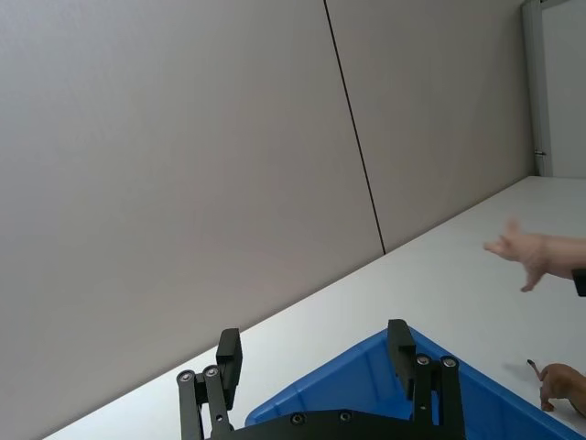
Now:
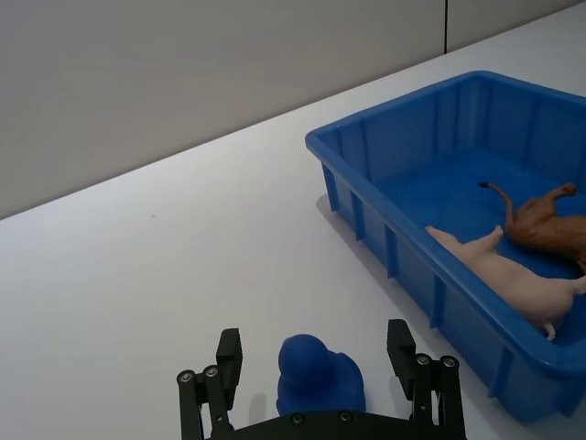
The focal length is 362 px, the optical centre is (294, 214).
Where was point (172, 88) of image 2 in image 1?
[131, 329]
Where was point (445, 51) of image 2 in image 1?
[384, 252]
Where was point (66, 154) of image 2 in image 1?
[14, 414]
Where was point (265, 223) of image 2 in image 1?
out of view
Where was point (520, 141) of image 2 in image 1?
hidden
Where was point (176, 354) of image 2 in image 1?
out of view
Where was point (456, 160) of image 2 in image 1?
[398, 407]
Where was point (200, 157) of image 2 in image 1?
[156, 399]
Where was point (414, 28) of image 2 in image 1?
[353, 239]
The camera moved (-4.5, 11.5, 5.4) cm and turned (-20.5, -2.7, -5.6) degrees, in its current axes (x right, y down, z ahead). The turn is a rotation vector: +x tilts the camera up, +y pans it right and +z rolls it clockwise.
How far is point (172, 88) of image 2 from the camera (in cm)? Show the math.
In image 1: (131, 329)
Lens distortion: small
Corrected for the turn = (131, 329) rotated by (20.5, 2.7, 5.6) degrees = (153, 181)
Shift in y = 181 − 88 = 93 px
Pixels from centre = 181 − 214 = -33 px
Depth = (focal length × move down − pixels from centre × move ahead) / shift = (362 × 11.5 − (-33) × 5.4) / 93 = (4163 − (-178.2)) / 93 = 4341.2 / 93 = 46.7 cm
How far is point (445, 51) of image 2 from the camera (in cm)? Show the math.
In image 1: (384, 252)
Lens distortion: small
Corrected for the turn = (384, 252) rotated by (20.5, 2.7, 5.6) degrees = (407, 130)
Shift in y = 130 − 51 = 79 px
Pixels from centre = 130 − 214 = -84 px
Depth = (focal length × move down − pixels from centre × move ahead) / shift = (362 × 11.5 − (-84) × 5.4) / 79 = (4163 − (-453.6)) / 79 = 4616.6 / 79 = 58.4 cm
